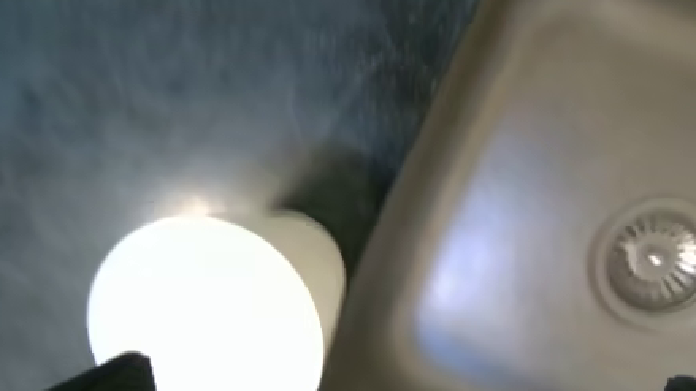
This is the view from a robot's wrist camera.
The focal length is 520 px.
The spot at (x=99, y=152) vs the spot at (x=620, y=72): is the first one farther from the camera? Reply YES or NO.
YES
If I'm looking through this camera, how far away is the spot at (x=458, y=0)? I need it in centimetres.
23
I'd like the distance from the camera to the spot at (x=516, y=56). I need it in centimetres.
25
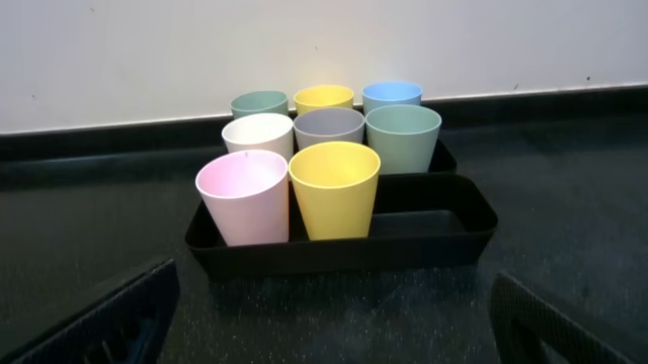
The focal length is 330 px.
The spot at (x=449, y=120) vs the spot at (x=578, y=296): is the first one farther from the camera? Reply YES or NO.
YES
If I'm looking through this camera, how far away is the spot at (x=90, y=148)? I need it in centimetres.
51
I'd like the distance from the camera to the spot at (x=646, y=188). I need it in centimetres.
38
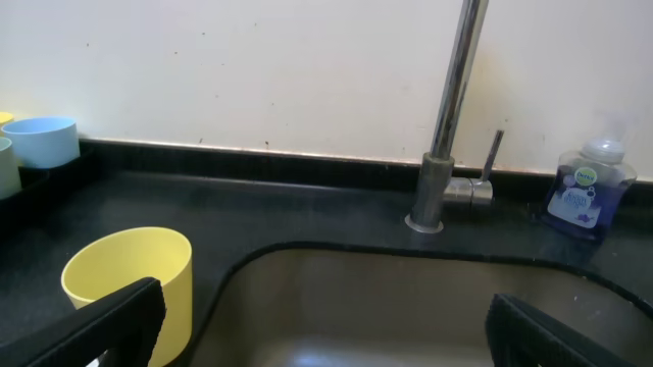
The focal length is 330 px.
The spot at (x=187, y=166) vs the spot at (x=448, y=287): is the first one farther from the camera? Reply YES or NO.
YES
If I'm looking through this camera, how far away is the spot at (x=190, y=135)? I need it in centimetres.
53
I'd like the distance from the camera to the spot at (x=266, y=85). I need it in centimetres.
49
